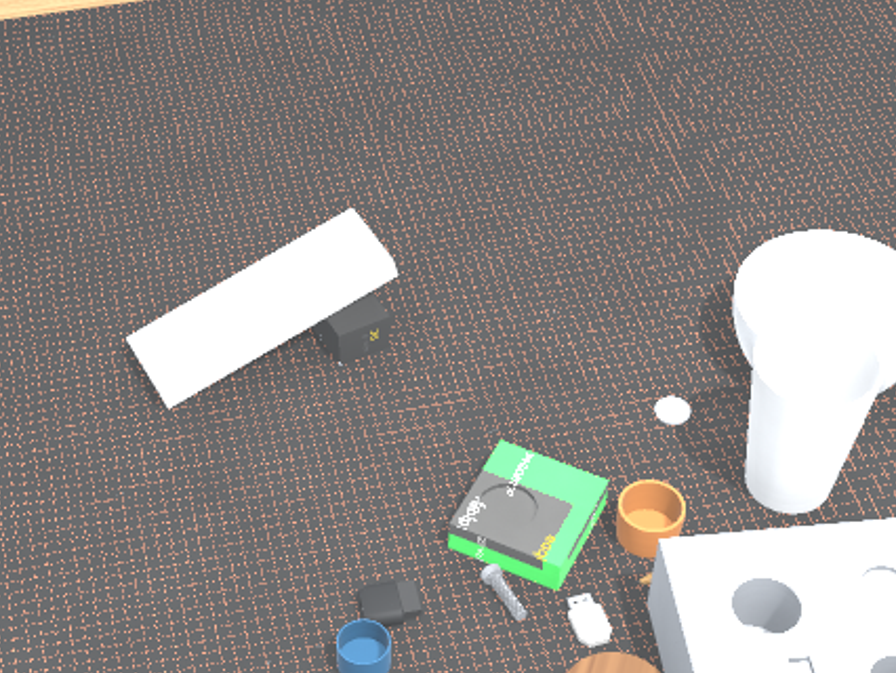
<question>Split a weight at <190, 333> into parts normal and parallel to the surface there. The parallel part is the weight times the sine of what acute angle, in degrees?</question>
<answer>14°</answer>
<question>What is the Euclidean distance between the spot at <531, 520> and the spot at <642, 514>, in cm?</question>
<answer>7.5 cm</answer>
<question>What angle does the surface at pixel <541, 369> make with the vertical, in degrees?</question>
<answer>90°</answer>
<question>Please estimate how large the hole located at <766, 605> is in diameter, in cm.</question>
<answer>3.8 cm</answer>
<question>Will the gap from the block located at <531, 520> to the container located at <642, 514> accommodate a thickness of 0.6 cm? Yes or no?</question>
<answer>Yes</answer>
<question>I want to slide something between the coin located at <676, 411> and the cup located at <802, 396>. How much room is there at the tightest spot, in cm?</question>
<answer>4.9 cm</answer>
